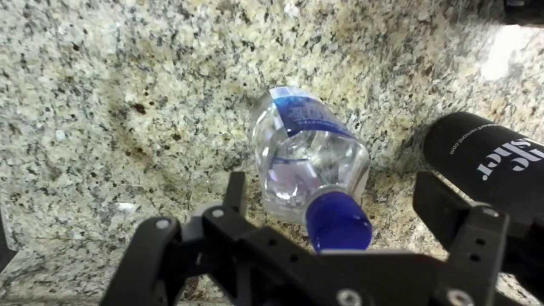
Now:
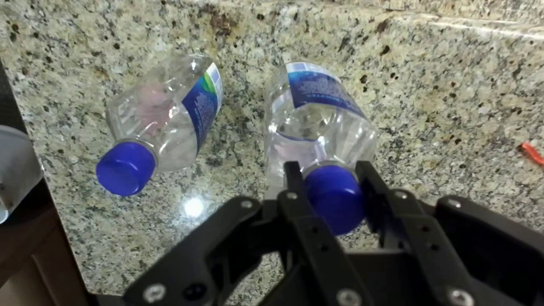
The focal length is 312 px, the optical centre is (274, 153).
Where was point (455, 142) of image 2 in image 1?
out of view
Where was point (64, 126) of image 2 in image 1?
out of view
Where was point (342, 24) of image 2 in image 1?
out of view
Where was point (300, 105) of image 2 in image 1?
moved
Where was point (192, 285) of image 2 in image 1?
on the gripper
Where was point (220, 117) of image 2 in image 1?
out of view
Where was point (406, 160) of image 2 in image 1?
out of view
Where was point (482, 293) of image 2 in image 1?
on the gripper
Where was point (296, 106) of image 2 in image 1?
moved
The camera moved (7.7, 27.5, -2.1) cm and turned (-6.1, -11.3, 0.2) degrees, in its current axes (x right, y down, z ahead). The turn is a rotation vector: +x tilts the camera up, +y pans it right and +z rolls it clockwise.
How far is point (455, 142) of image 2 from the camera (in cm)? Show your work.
In image 1: out of view, so can't triangulate
Estimated depth ≈ 37.3 cm
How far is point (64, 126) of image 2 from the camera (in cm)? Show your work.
In image 1: out of view, so can't triangulate
Estimated depth ≈ 37.8 cm
